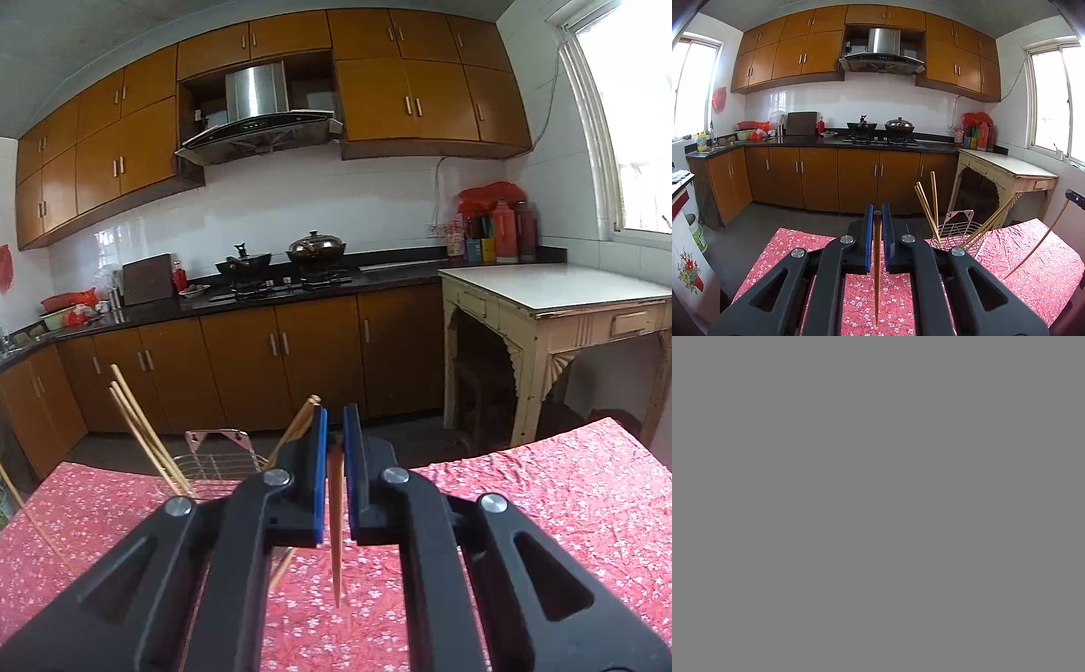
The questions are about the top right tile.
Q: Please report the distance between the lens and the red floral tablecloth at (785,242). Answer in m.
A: 0.383m
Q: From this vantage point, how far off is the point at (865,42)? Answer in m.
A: 1.570m
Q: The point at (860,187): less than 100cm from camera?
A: nope
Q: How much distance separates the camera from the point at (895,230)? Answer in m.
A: 0.087m
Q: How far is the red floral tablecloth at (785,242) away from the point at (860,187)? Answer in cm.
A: 112.3cm
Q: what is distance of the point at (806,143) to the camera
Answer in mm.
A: 1360mm
